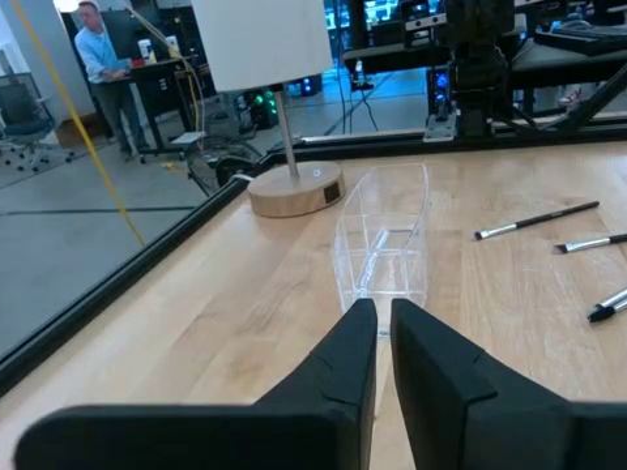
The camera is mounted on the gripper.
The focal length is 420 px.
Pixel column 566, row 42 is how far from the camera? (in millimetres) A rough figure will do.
around 1037mm

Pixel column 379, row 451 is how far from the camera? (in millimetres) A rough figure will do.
around 241mm

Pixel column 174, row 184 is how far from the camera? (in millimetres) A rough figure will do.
around 3852mm

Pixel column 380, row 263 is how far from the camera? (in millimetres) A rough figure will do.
around 424mm

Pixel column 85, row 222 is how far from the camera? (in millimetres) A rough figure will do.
around 3376mm

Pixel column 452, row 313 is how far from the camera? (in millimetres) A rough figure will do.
around 334mm

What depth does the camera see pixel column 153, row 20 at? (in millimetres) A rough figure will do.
around 4138mm

